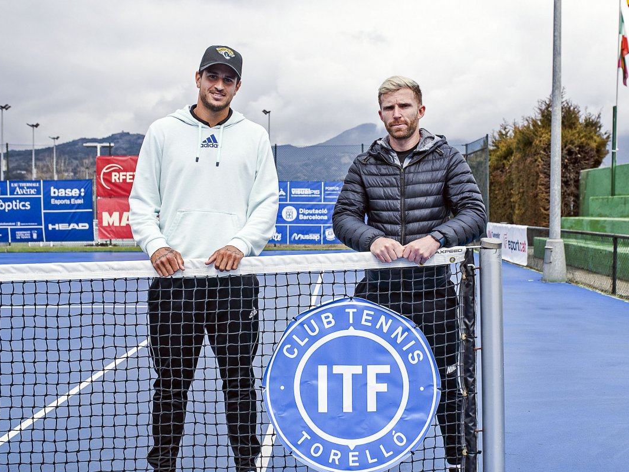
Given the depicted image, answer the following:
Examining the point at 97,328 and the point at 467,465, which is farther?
the point at 97,328

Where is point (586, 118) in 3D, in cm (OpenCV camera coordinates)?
(849, -367, 1988)

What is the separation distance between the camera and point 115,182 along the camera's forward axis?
1808 centimetres

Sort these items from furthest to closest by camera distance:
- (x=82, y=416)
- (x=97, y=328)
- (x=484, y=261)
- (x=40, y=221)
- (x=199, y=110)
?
1. (x=40, y=221)
2. (x=97, y=328)
3. (x=82, y=416)
4. (x=199, y=110)
5. (x=484, y=261)

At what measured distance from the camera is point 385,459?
2.41m

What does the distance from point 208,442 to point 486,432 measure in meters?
1.81

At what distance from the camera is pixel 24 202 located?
19.5 metres

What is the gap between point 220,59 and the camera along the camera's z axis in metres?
2.75

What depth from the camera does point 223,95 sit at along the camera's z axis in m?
2.79

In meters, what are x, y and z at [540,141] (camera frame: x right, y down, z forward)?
(6.50, -2.71, 18.36)

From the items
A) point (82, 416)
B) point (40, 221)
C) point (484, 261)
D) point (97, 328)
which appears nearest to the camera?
point (484, 261)

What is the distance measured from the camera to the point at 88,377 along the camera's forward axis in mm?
5154

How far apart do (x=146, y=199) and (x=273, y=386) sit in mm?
992

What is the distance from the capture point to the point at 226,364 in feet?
8.86

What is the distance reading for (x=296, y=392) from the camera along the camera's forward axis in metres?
2.41

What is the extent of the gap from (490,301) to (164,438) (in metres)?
1.45

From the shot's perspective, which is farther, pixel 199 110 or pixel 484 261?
pixel 199 110

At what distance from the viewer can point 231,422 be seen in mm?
2691

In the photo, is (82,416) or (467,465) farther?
(82,416)

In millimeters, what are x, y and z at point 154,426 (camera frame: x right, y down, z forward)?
(-669, 798, 2677)

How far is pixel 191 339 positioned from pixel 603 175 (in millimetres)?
17199

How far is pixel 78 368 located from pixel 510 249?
13.2 meters

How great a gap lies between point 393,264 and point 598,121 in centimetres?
1961
